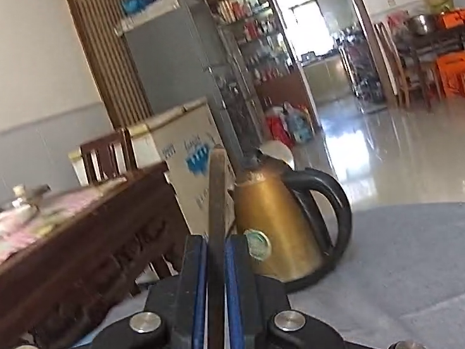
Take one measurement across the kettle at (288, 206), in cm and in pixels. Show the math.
Physical size: about 21.9 cm
Endpoints: (268, 157), (319, 279)
Size in the image = sqrt((319 - 268)^2 + (279 - 157)^2) = 132 px
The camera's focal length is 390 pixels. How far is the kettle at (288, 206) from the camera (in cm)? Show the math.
Depth = focal length * physical size / size in the image = 390 * 21.9 / 132 = 64.7 cm
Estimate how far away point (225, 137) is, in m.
3.108
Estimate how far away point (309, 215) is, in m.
0.602
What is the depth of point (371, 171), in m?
2.711
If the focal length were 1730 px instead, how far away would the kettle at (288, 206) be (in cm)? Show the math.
Depth = focal length * physical size / size in the image = 1730 * 21.9 / 132 = 287.0 cm
